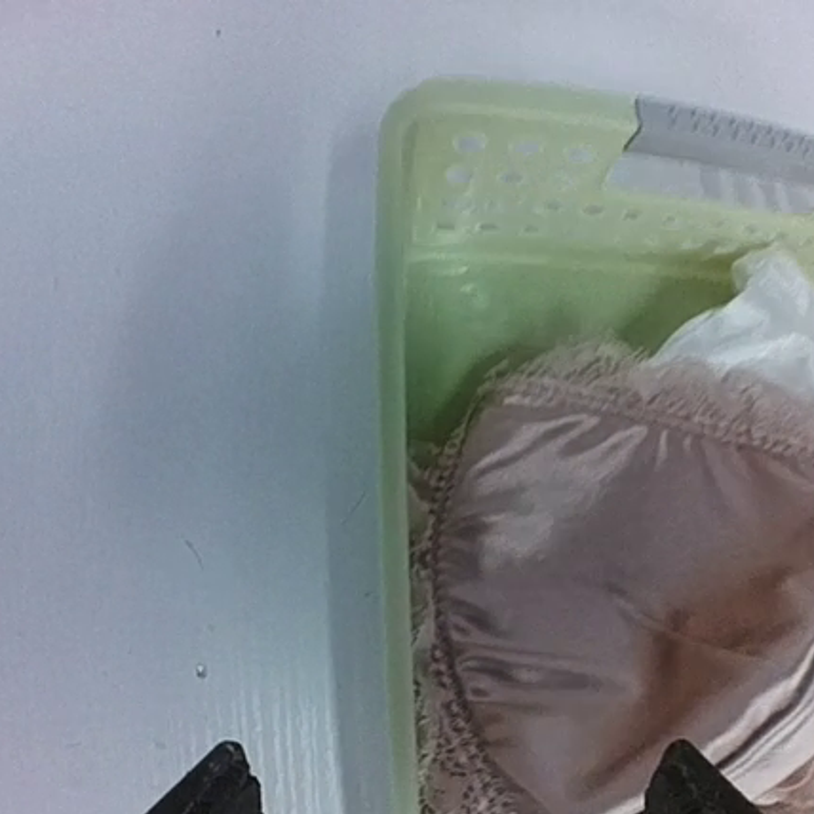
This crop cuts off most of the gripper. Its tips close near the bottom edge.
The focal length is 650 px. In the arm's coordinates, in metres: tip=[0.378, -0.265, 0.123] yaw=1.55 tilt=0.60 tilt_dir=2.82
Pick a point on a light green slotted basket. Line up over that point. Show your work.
Light green slotted basket: at (550, 217)
Where the gripper would land: (406, 687)
Offset right in the picture ~ 0.045 m
Offset up in the picture ~ 0.135 m
Picture right, in the arm's axes = (cos(yaw), sin(yaw)) = (cos(1.55), sin(1.55)) = (0.021, 1.000)
Picture up, in the arm's axes = (-sin(yaw), cos(yaw)) = (-1.000, 0.021)
Move = offset right * picture right + offset up * picture up = 0.045 * (0.021, 1.000) + 0.135 * (-1.000, 0.021) = (-0.134, 0.048) m
Goal = tip + move = (0.378, -0.265) + (-0.134, 0.048) = (0.244, -0.217) m
Length of the move = sqrt((-0.134)**2 + 0.048**2) = 0.142 m
Lined up to begin with (within 0.02 m)? 0.142 >= 0.02, so no
